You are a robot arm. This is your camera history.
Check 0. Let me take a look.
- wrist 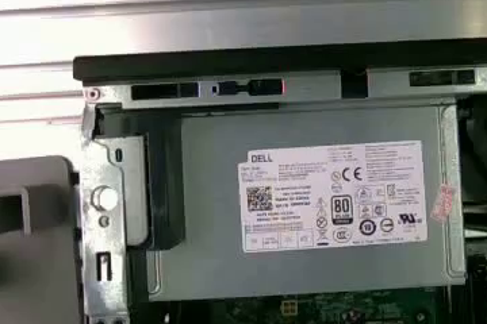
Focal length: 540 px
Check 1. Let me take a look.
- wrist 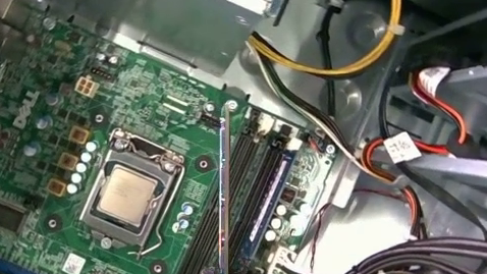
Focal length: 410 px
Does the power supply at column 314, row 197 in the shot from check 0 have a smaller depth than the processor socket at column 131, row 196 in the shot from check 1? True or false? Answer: True.
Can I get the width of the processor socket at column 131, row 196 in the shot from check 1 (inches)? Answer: 1.9 inches.
